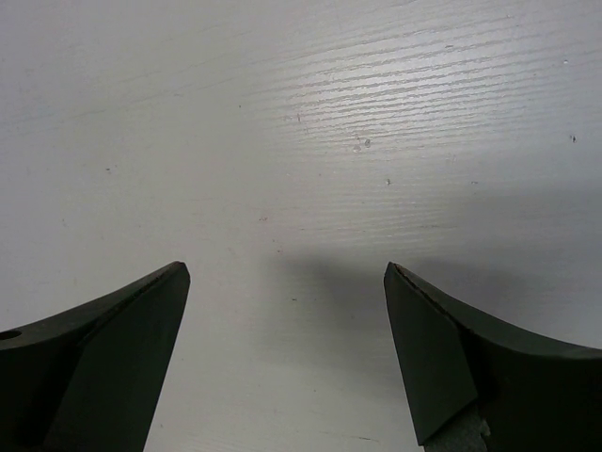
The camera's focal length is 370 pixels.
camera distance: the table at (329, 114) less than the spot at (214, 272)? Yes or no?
Yes.
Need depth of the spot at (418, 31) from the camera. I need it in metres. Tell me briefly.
The range from the camera to the spot at (418, 31) is 0.173 metres.
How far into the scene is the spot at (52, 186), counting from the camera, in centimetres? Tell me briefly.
Along the camera's viewing axis, the spot at (52, 186) is 28.9 centimetres out.
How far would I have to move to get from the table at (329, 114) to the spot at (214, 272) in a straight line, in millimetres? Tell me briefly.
Between the table at (329, 114) and the spot at (214, 272), the distance is 125 millimetres.
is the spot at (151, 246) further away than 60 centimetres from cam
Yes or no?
No.
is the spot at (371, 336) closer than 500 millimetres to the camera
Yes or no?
Yes.
